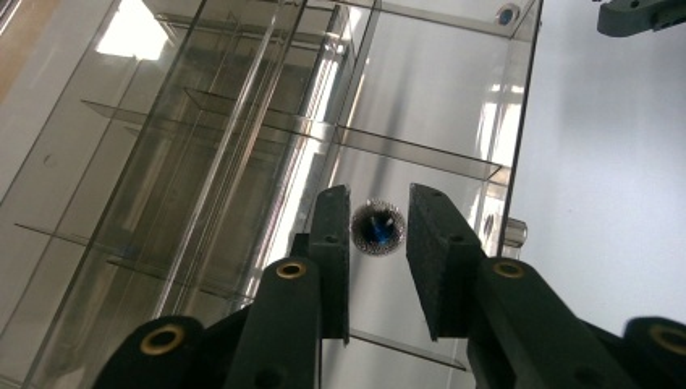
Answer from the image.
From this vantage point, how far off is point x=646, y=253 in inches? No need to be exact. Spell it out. seven inches
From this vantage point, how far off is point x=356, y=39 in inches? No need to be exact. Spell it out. ten inches
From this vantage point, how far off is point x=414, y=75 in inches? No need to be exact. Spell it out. nine inches
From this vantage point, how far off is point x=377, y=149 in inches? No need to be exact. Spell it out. nine inches
